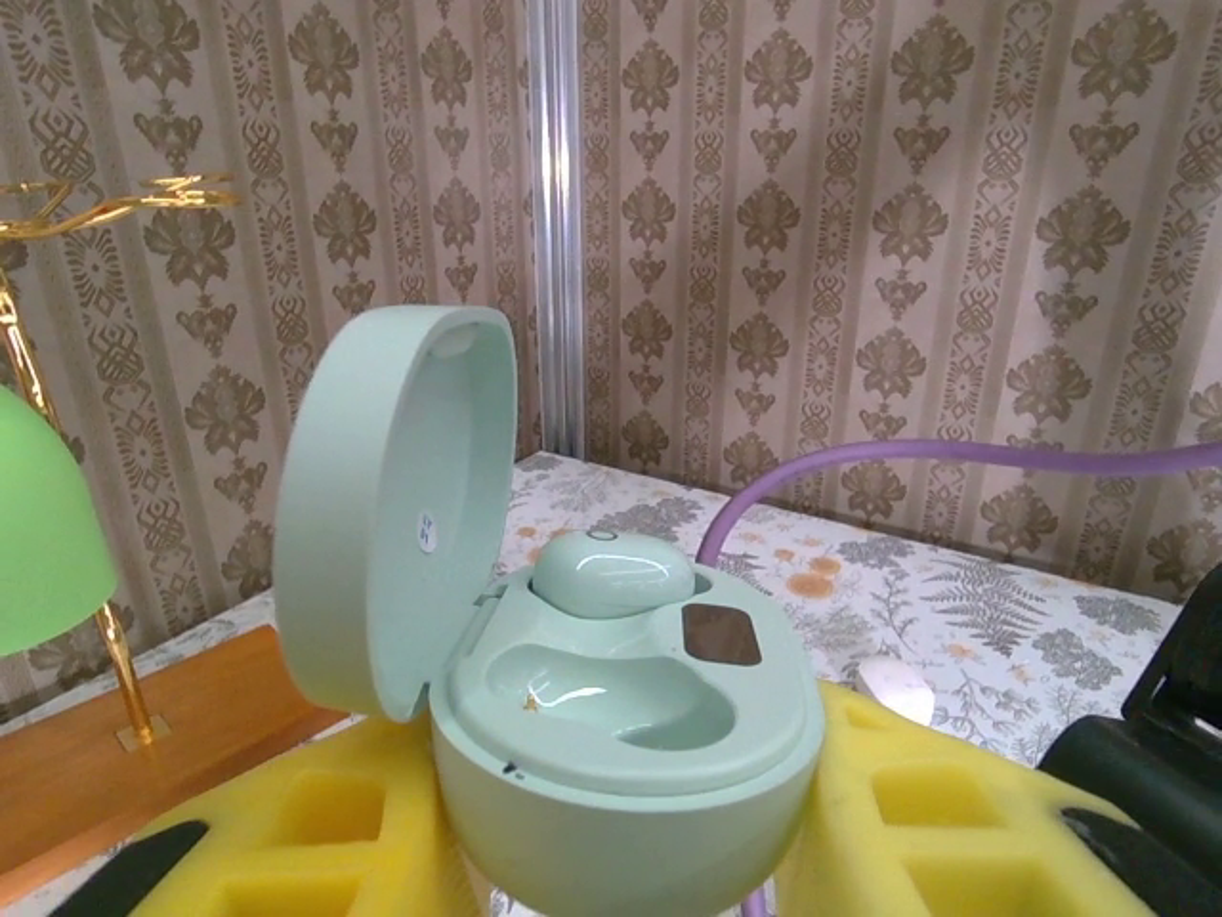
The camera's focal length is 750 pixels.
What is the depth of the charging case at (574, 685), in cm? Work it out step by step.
Physical size ≈ 6.3 cm
Edges: (304, 402), (762, 882)
Apparent size = √((762 − 304)² + (882 − 402)²) = 663 px
Depth = focal length × physical size ÷ apparent size = 750 × 6.3 ÷ 663 = 7.1 cm
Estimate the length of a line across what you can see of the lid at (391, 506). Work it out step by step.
Physical size ≈ 4.1 cm
Edges: (358, 712), (425, 307)
Apparent size = √((425 − 358)² + (712 − 307)²) = 411 px
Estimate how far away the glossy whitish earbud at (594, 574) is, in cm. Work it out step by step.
Physical size ≈ 2.1 cm
Edges: (533, 574), (694, 574)
Apparent size = 694 − 533 = 161 px
Depth = focal length × physical size ÷ apparent size = 750 × 2.1 ÷ 161 = 9.8 cm
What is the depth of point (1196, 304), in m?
0.598
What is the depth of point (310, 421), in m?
0.065
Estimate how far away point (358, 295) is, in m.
0.690
